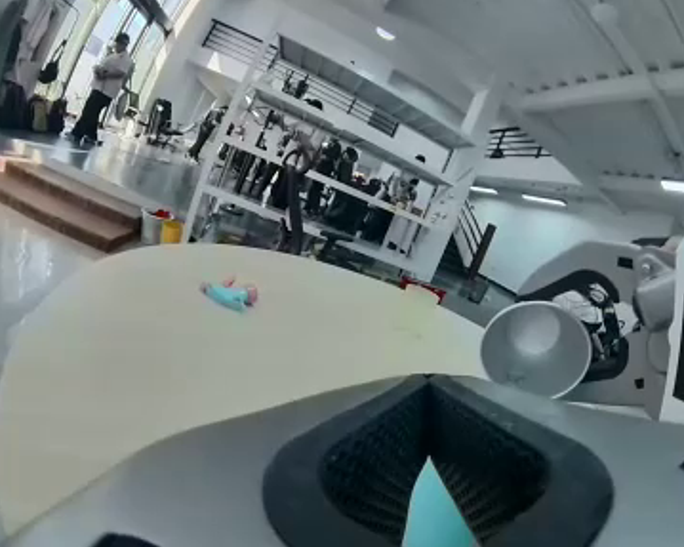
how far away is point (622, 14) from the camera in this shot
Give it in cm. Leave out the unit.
82.0
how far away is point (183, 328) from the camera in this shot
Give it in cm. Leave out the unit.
37.0
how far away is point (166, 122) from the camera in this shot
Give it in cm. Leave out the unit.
614.2
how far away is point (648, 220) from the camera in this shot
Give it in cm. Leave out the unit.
277.4
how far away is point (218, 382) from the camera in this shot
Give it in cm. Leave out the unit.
31.1
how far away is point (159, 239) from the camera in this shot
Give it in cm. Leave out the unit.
222.3
